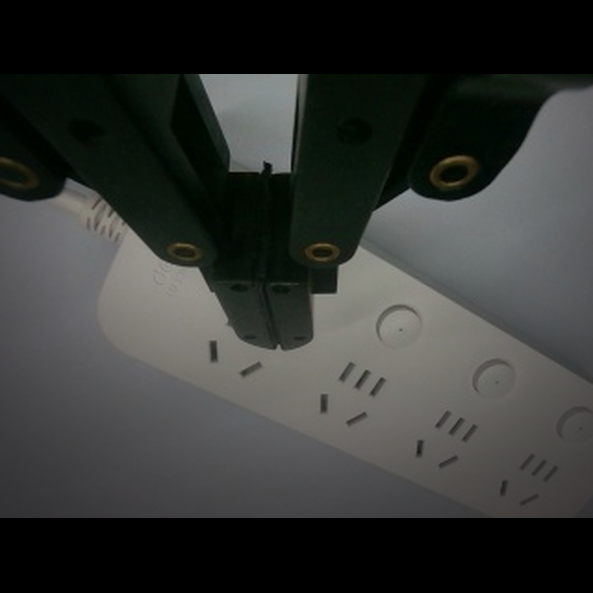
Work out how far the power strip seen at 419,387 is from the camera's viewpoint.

Approx. 14.3 cm

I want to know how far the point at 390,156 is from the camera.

Approx. 5.5 cm

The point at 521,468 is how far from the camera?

Approx. 15.8 cm

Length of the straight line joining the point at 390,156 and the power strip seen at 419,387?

Approx. 10.8 cm

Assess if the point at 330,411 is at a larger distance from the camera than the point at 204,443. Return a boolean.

False

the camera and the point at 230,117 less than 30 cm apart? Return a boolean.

True

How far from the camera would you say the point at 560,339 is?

Approx. 17.6 cm

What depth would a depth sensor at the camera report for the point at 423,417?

Approx. 14.7 cm

